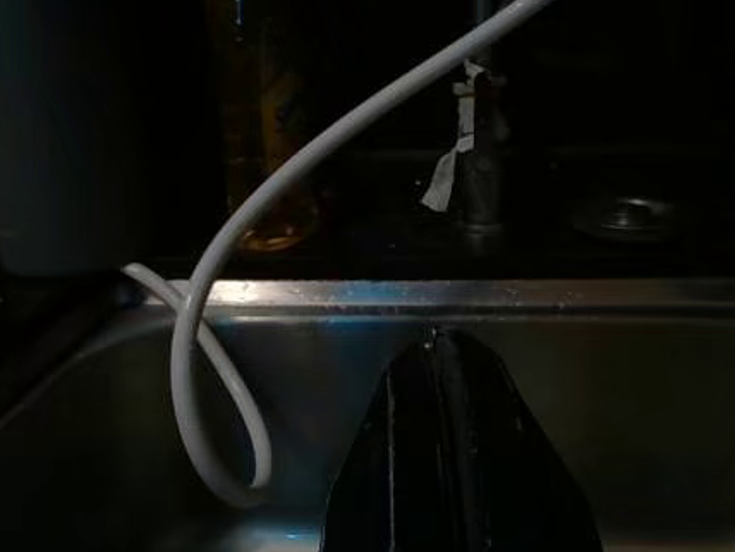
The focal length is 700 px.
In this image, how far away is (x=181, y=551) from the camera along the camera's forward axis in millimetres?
494

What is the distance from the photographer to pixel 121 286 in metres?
0.494

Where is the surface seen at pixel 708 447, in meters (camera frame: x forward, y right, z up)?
(0.443, 0.217, -0.109)

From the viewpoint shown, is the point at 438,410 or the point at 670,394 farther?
the point at 670,394

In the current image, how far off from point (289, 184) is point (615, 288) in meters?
0.226

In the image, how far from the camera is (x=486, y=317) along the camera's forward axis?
0.452 m

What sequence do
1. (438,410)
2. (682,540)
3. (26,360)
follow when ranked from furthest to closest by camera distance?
(682,540) > (26,360) > (438,410)

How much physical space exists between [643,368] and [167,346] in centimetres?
30.6

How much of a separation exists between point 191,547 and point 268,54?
1.126ft

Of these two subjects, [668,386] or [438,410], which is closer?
[438,410]

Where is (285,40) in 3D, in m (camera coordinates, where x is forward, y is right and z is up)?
(0.464, -0.055, 0.157)

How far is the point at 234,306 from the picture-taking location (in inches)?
18.87

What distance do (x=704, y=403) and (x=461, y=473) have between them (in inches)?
16.41

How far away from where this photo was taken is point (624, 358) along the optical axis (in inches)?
17.21

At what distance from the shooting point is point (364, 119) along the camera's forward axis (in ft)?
1.183

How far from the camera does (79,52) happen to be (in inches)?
16.82

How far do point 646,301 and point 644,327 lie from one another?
0.061ft

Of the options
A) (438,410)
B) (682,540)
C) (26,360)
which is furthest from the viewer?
(682,540)

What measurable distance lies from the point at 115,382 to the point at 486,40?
30.4 centimetres

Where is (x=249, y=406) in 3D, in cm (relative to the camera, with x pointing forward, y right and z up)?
(44.1, -7.4, -8.1)

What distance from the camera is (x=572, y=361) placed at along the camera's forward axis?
1.458 ft

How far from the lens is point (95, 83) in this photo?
1.443ft
